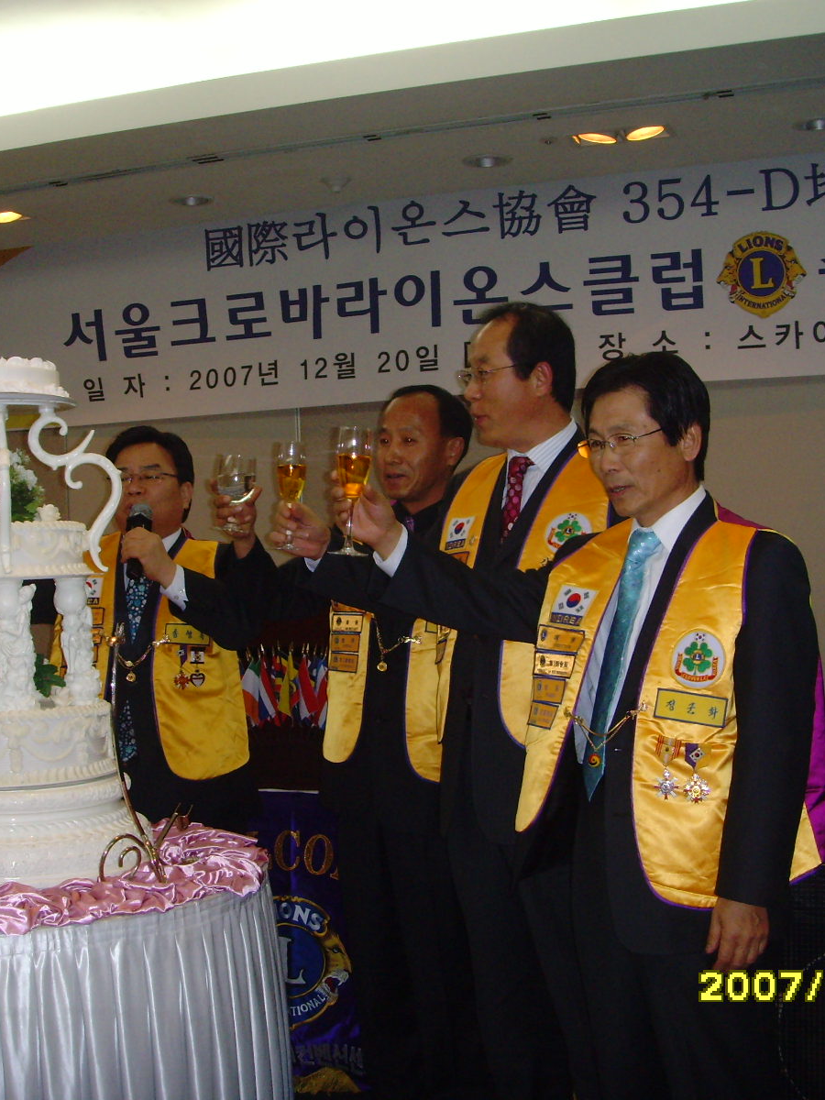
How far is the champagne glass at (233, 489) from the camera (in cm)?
343.0
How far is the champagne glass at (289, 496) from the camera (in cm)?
295.0
